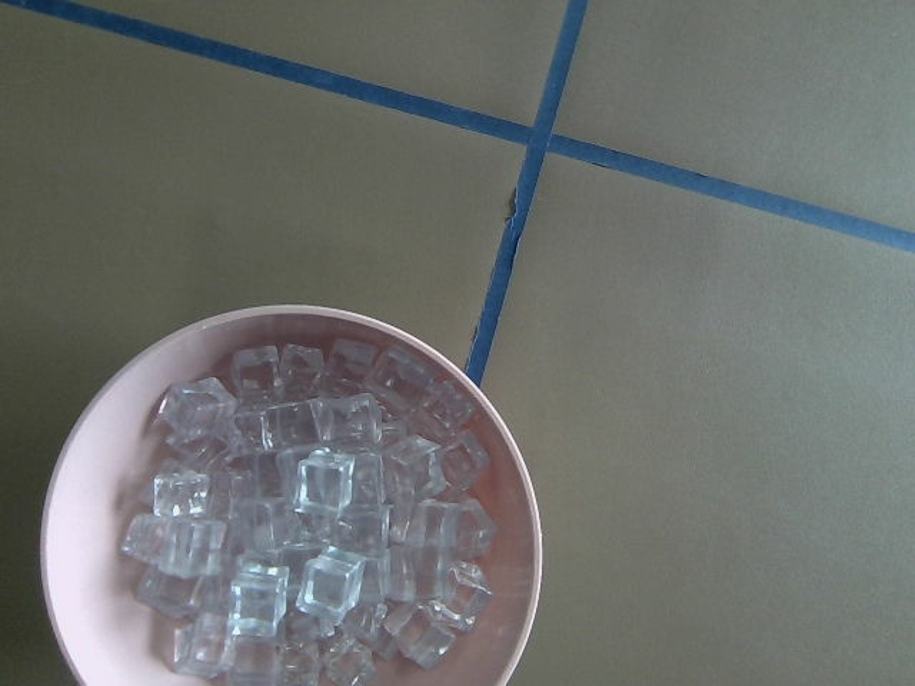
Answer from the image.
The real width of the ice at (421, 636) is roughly 31 millimetres.
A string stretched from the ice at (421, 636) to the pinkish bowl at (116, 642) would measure 134 millimetres.
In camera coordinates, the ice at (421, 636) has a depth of 312 millimetres.
